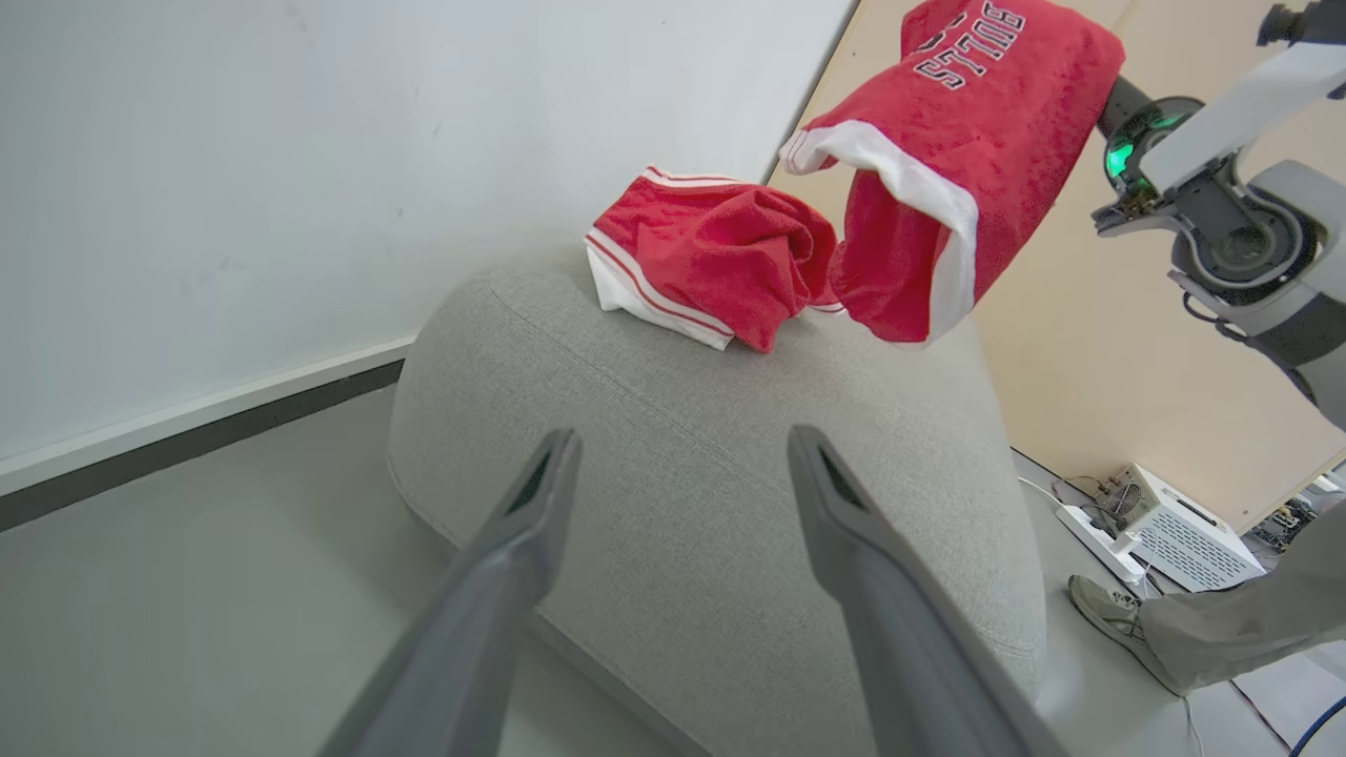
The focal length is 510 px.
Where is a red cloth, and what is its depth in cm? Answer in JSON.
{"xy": [712, 238], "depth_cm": 37.8}
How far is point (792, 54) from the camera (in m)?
1.227
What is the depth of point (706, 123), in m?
1.061
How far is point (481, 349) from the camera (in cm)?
38.9
